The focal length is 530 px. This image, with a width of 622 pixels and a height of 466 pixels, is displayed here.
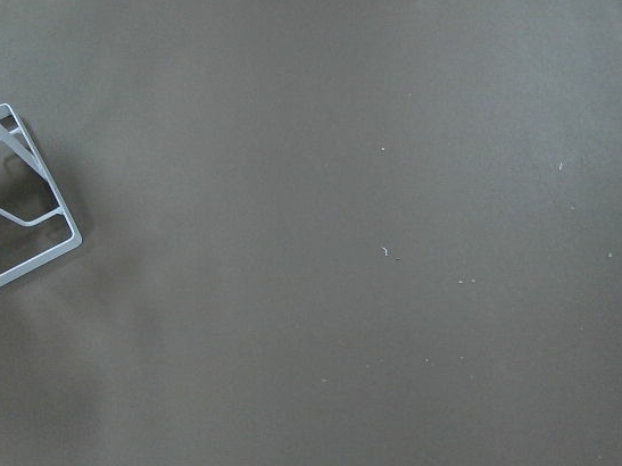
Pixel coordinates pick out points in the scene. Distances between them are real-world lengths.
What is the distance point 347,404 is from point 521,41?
0.348 m

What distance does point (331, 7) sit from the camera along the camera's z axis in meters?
0.472

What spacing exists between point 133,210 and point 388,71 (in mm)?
240

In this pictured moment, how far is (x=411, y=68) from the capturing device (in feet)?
1.487

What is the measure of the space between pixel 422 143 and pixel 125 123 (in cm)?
24.1

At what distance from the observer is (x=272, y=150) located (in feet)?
1.394

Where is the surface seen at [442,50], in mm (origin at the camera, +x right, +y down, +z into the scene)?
(116, -161, 460)

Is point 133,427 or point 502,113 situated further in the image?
point 502,113

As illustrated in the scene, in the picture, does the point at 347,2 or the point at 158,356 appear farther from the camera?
the point at 347,2

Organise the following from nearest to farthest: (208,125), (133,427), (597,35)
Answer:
(133,427) → (208,125) → (597,35)

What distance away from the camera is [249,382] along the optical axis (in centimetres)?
36.8

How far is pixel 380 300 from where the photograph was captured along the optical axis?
38.8cm

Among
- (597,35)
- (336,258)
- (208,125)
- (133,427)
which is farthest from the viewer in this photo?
(597,35)

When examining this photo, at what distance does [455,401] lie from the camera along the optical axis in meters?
0.367

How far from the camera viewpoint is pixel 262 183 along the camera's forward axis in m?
0.415

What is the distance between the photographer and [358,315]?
0.384 m

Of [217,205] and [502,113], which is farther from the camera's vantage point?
[502,113]

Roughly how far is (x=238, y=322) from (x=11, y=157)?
219 millimetres

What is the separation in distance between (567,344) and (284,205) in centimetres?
23.4

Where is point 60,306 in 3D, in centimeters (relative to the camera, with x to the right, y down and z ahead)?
(-17.6, 5.2, 38.1)

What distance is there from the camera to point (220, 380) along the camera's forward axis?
368 mm

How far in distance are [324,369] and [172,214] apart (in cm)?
16.3

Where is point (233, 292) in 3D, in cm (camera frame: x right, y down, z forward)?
(-5.6, 4.3, 38.7)
